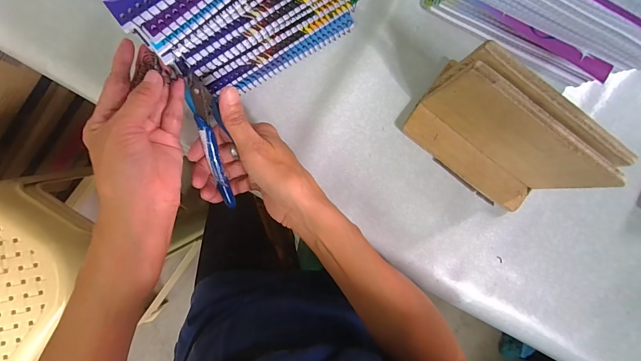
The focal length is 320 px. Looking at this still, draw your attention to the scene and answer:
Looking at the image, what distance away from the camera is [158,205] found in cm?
25.5

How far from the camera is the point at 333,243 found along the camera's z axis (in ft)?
0.914

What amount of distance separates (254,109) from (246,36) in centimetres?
7.5

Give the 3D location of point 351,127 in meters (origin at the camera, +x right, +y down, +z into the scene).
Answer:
(0.034, -0.058, 0.348)

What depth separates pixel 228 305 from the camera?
0.439m

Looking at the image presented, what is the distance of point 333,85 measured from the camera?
343 mm

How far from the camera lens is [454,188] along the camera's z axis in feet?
1.174

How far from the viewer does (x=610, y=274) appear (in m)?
0.379

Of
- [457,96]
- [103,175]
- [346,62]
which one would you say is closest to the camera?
[103,175]

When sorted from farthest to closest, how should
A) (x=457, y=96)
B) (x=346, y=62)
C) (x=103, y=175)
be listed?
(x=346, y=62) → (x=457, y=96) → (x=103, y=175)

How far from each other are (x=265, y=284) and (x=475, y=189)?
331 millimetres

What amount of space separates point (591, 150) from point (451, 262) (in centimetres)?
17.1

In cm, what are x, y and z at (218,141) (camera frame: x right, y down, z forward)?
(-9.6, -3.7, 30.1)

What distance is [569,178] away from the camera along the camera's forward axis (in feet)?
0.965

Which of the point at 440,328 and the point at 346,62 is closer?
the point at 440,328

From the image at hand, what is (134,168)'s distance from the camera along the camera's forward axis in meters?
0.238

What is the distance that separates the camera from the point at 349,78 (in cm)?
34.0

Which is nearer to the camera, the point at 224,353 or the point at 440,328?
the point at 440,328

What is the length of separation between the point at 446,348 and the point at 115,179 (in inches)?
12.66

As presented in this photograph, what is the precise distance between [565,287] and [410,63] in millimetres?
317

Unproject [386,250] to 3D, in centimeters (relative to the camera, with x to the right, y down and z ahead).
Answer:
(7.3, 7.7, 34.9)

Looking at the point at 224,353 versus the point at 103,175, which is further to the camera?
the point at 224,353

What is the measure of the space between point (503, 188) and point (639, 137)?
19.5 centimetres
